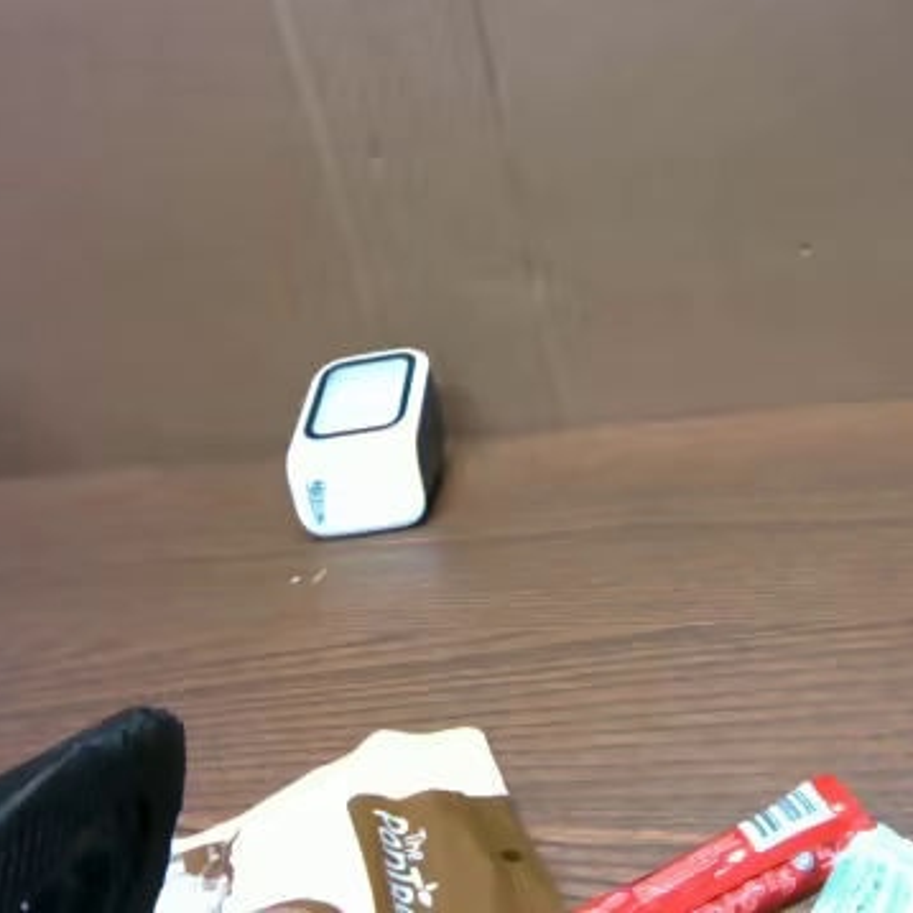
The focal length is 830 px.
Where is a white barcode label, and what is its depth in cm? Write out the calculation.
Location: (799, 812)
Edge pixels: (751, 842), (820, 798)
Size in pixels = √((820 - 751)² + (842 - 798)²) = 82 px
Actual size ≈ 3.0 cm
Depth = focal length · actual size / size in pixels = 830 · 3.0 / 82 = 30.4 cm
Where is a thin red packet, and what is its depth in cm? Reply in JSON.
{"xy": [763, 863], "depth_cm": 27.4}
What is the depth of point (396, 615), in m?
0.466
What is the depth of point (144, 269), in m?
0.686
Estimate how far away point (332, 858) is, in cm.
27.7
